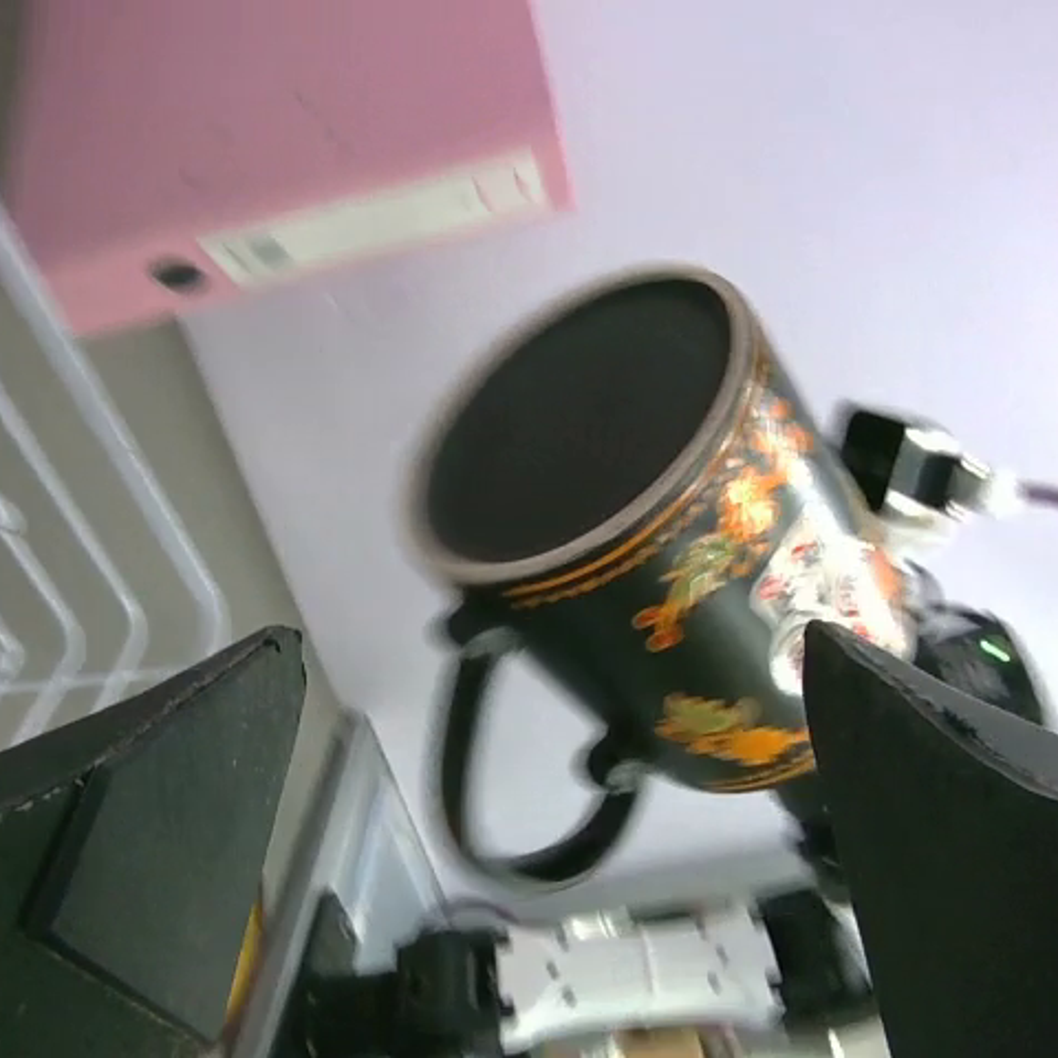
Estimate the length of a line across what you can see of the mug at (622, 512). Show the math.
True span ≈ 13.3 cm
Endpoints: (566, 299), (695, 787)
Span in the image = √((695 − 566)² + (787 − 299)²) = 505 px
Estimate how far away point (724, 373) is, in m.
0.185
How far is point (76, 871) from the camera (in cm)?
8.0
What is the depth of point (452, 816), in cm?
21.5
